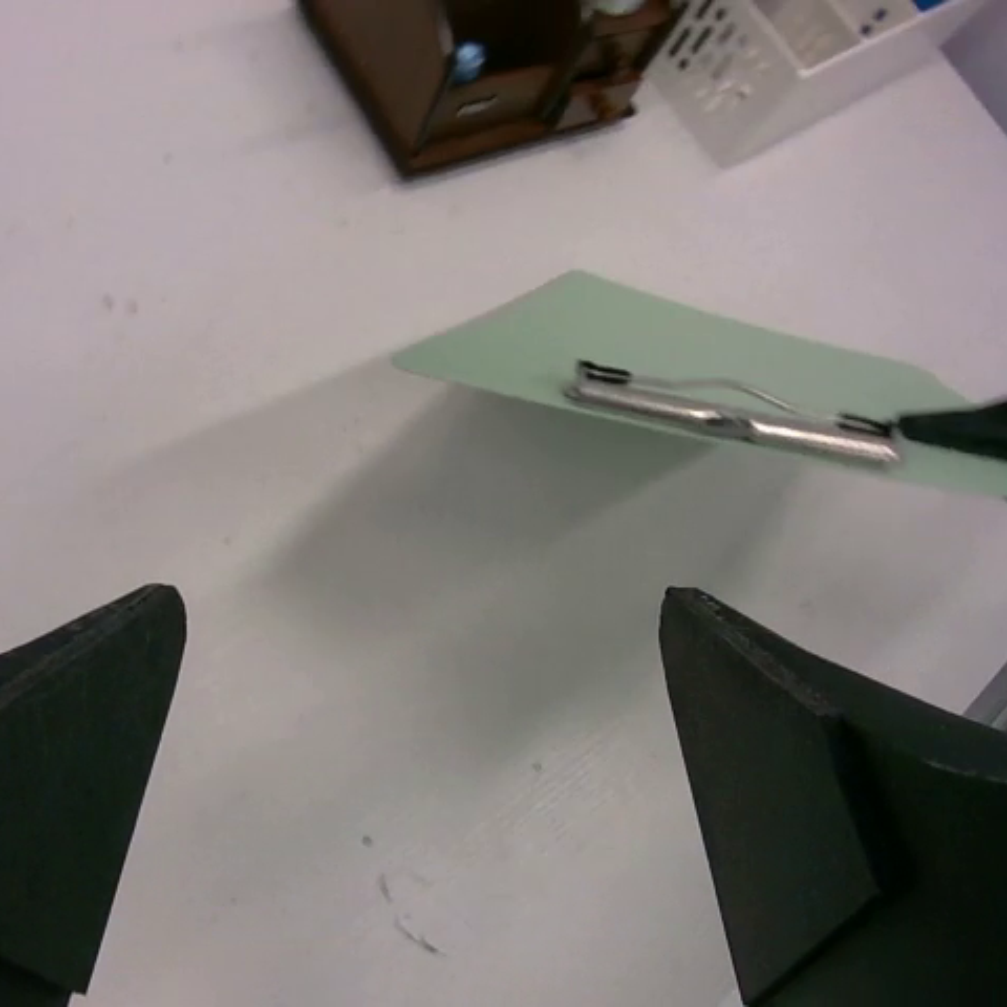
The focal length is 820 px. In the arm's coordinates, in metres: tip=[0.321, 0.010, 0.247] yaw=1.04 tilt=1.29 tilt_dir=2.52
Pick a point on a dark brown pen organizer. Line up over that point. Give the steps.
Dark brown pen organizer: at (561, 74)
Spot straight below the gripper: (269, 753)
Offset right in the image ~ 0.131 m
Offset up in the image ~ 0.391 m
Image right, in the arm's axes = (cos(yaw), sin(yaw)) = (cos(1.04), sin(1.04)) = (0.506, 0.862)
Image up, in the arm's axes = (-sin(yaw), cos(yaw)) = (-0.862, 0.506)
Move = offset right * image right + offset up * image up = 0.131 * (0.506, 0.862) + 0.391 * (-0.862, 0.506) = (-0.271, 0.311) m
Target = tip + move = (0.321, 0.010) + (-0.271, 0.311) = (0.050, 0.321) m
Length of the move = sqrt((-0.271)**2 + 0.311**2) = 0.413 m
Lined up before moving (within 0.02 m)? 0.413 >= 0.02, so no
